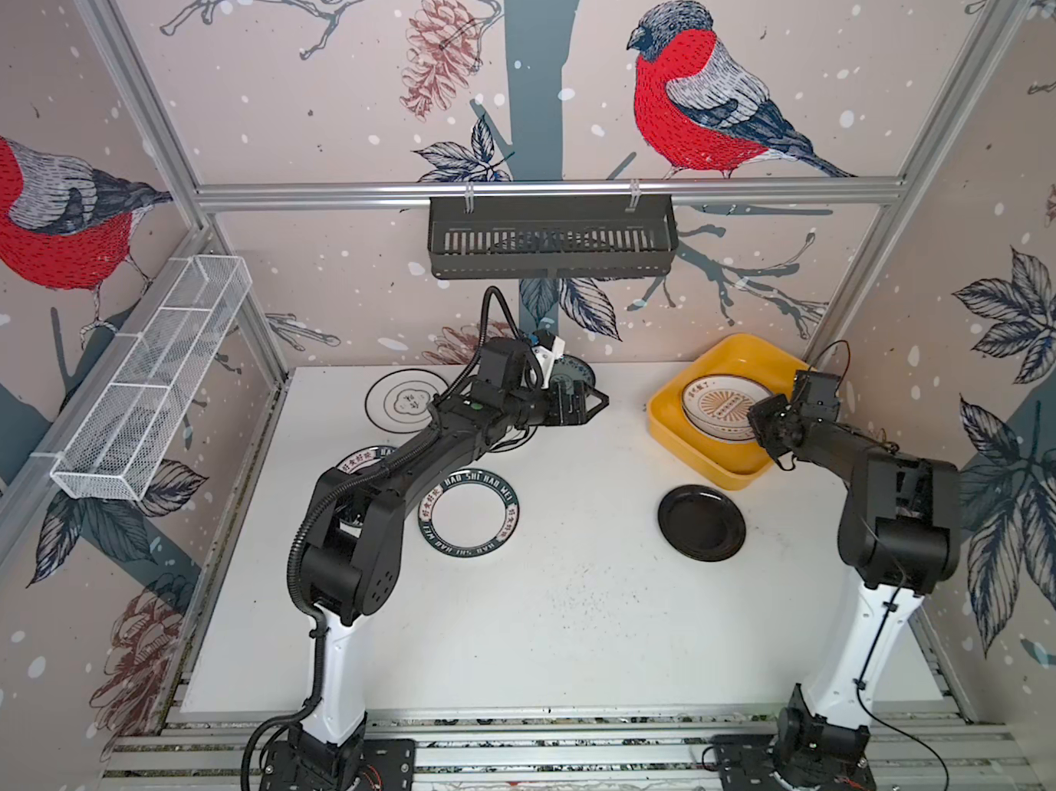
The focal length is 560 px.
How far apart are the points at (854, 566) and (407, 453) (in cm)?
49.2
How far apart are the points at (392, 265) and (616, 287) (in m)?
0.446
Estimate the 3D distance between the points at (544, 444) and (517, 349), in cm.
36.9
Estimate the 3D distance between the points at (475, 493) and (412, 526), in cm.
12.5
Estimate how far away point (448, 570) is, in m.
0.929
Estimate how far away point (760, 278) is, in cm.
110.2
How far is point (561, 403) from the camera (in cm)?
81.1
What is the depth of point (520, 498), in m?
1.014
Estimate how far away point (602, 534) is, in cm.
96.9
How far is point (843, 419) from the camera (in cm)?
115.2
